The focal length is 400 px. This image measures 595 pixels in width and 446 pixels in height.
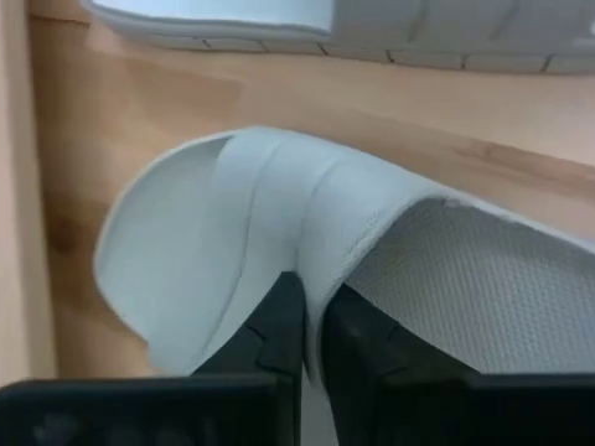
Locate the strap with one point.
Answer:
[294, 236]

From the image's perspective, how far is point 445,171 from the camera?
0.154 meters

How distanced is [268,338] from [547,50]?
129 mm

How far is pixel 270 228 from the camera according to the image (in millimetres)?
135

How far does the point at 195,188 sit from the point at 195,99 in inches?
1.84

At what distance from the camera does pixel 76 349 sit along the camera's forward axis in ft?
0.658

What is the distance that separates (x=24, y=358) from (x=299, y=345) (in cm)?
14.2

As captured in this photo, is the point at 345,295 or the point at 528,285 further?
the point at 528,285

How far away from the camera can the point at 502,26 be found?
120mm

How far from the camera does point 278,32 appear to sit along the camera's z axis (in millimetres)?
158

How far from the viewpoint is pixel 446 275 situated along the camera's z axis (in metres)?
0.143

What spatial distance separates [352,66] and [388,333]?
0.125m

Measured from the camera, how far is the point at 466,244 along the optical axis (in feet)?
0.468

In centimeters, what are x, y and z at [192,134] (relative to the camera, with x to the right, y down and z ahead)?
(-4.9, -4.1, 18.7)

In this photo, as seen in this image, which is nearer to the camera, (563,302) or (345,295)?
(345,295)

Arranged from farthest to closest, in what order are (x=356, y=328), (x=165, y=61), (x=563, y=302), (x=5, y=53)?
(x=165, y=61) → (x=5, y=53) → (x=563, y=302) → (x=356, y=328)

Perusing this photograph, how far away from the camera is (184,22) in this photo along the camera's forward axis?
0.547 feet

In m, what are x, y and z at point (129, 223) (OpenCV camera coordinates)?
(-0.074, 0.000, 0.174)
